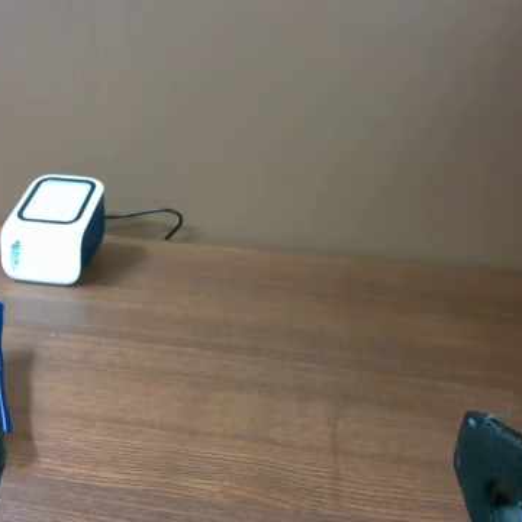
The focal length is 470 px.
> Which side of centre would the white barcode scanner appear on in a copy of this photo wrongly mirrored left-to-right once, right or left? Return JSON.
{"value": "right"}
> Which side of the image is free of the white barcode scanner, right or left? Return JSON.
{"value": "right"}
